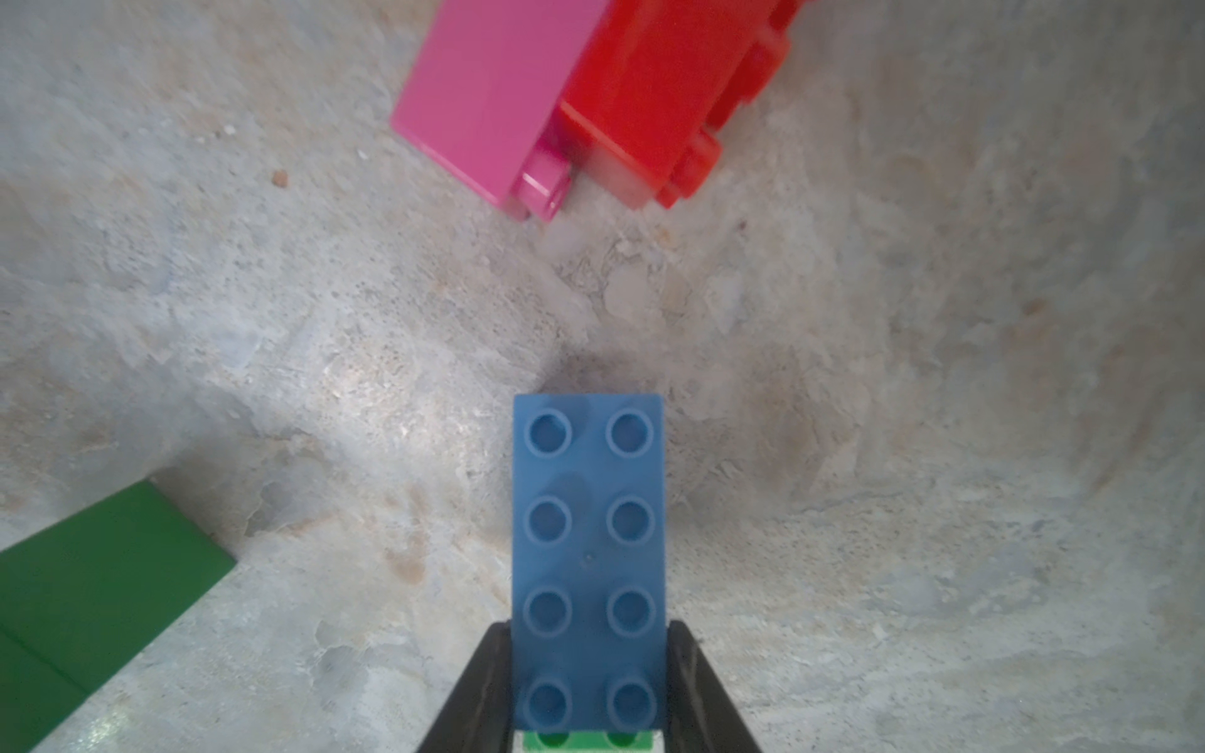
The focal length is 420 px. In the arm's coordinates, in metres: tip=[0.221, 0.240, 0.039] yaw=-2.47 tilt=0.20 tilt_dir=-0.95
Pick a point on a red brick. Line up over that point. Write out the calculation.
Red brick: at (659, 97)
Going straight down, the gripper lands at: (588, 638)
Offset right in the image: about 0.010 m
Offset up in the image: about 0.098 m
Image right, in the arm's axes = (cos(yaw), sin(yaw)) = (cos(-2.47), sin(-2.47)) = (-0.783, -0.622)
Image up, in the arm's axes = (-sin(yaw), cos(yaw)) = (0.622, -0.783)
Move = offset right * image right + offset up * image up = 0.010 * (-0.783, -0.622) + 0.098 * (0.622, -0.783) = (0.053, -0.083) m
Target = tip + move = (0.221, 0.240) + (0.053, -0.083) = (0.274, 0.157) m
Length of the move = sqrt(0.053^2 + (-0.083)^2) = 0.098 m
Lined up before moving (within 0.02 m)? 0.098 >= 0.02, so no
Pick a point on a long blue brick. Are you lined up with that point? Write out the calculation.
Long blue brick: at (590, 521)
Going straight down, the gripper lands at: (588, 638)
Offset right in the image: about 0.001 m
Offset up in the image: about 0.025 m
Image right, in the arm's axes = (cos(yaw), sin(yaw)) = (cos(-2.47), sin(-2.47)) = (-0.783, -0.622)
Image up, in the arm's axes = (-sin(yaw), cos(yaw)) = (0.622, -0.783)
Move = offset right * image right + offset up * image up = 0.001 * (-0.783, -0.622) + 0.025 * (0.622, -0.783) = (0.015, -0.020) m
Target = tip + move = (0.221, 0.240) + (0.015, -0.020) = (0.236, 0.220) m
Length of the move = sqrt(0.015^2 + (-0.020)^2) = 0.025 m
Lined up (within 0.02 m)? 0.025 >= 0.02, so no
